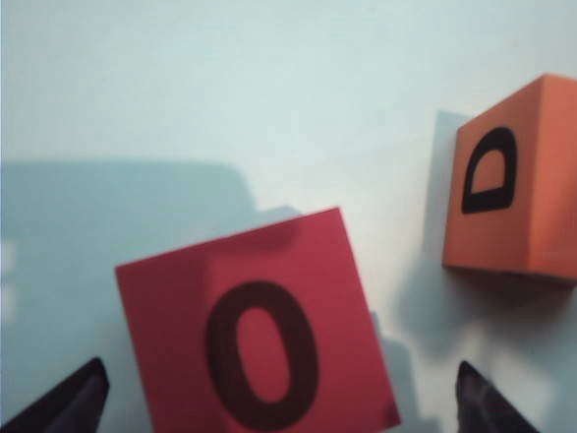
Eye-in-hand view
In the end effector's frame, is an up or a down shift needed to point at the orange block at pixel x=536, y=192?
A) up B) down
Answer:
A
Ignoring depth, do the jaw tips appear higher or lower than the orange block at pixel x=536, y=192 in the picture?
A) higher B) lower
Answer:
B
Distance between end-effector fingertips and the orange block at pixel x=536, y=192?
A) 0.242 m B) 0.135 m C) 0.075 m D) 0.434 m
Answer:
C
